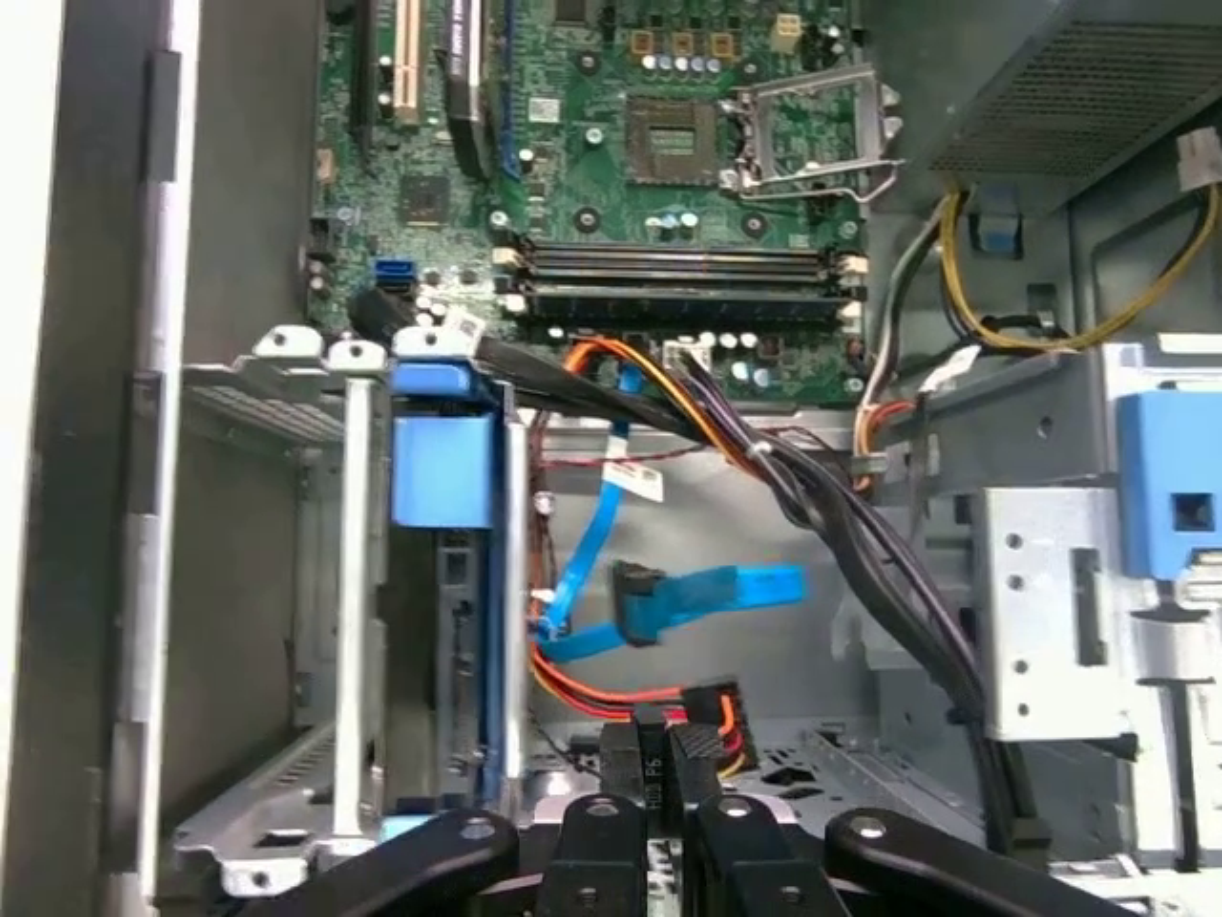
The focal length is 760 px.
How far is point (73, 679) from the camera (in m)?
0.155
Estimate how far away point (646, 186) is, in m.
0.339
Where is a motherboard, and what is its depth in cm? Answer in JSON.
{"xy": [652, 172], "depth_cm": 33.8}
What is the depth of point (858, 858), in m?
0.103
